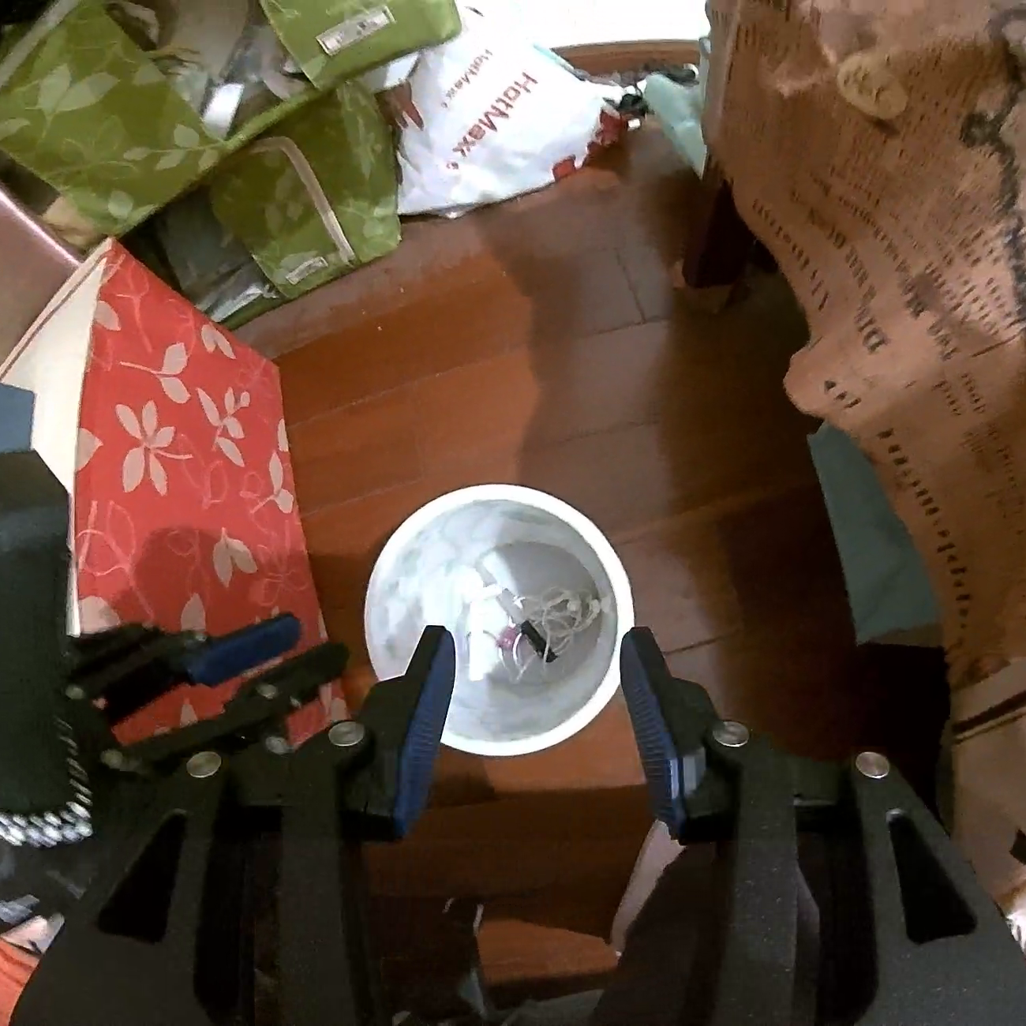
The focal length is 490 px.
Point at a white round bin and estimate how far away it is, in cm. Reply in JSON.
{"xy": [482, 557], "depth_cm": 50.4}
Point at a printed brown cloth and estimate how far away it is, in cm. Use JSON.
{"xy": [894, 215], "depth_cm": 13.9}
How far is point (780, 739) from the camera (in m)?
0.444
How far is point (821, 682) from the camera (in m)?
0.447
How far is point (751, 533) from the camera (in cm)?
48.5
